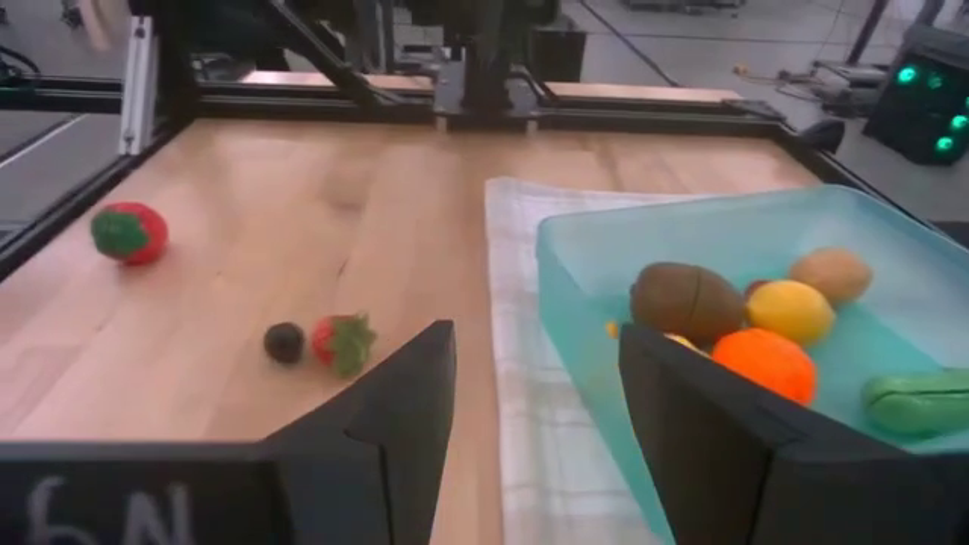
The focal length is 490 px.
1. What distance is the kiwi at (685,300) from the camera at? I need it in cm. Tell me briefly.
About 28.5 cm from the camera.
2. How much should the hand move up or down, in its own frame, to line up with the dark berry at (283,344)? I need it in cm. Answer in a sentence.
Shift 8.7 cm down.
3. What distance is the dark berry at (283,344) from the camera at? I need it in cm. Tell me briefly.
About 28.6 cm from the camera.
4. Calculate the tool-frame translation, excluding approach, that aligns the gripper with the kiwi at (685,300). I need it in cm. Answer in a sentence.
Go 10.7 cm to the right and 6.3 cm down.
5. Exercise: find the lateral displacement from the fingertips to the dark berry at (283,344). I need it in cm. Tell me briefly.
Estimate: 12.8 cm to the left.
